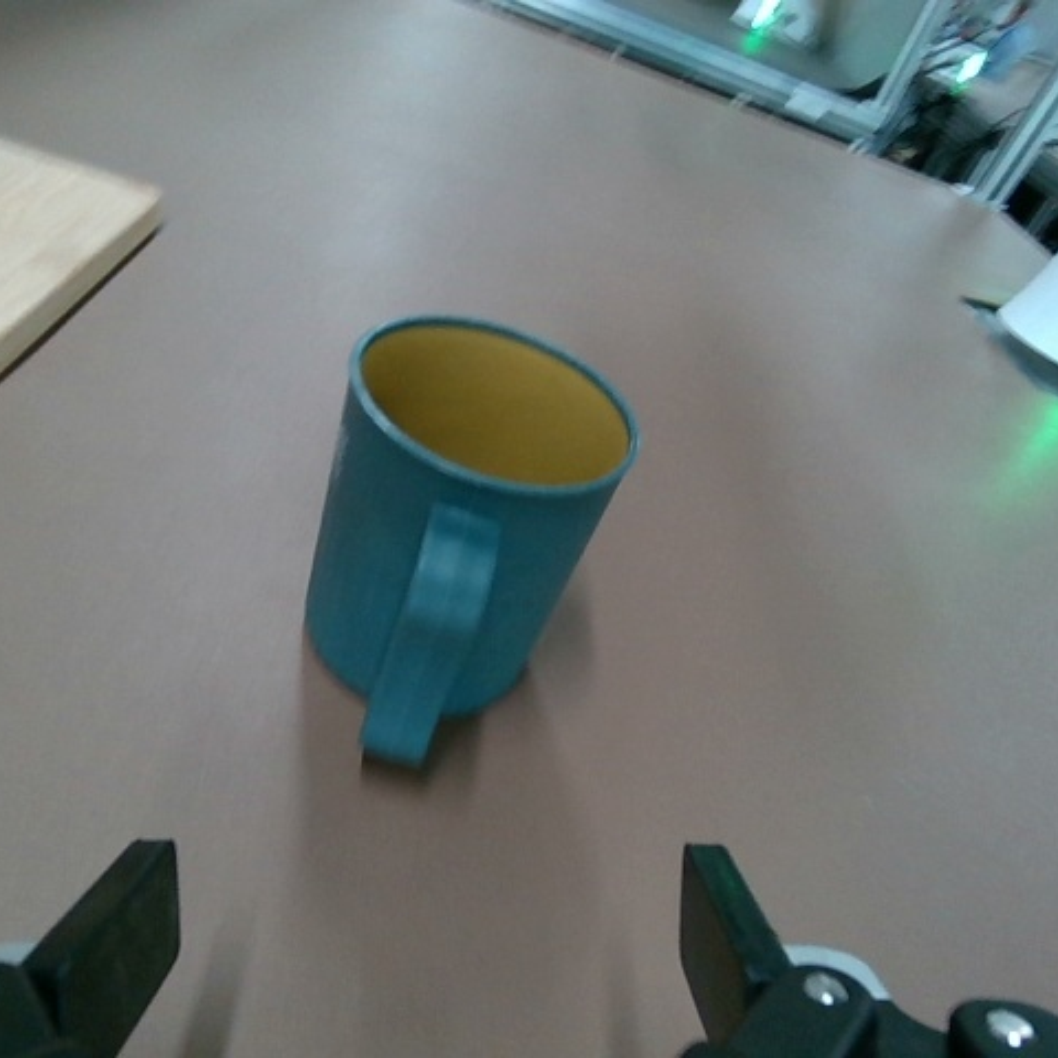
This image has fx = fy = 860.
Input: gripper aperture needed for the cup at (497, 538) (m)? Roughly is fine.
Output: 0.07 metres.
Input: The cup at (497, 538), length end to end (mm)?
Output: 116 millimetres.
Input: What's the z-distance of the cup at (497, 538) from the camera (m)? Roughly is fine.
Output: 0.21 metres.
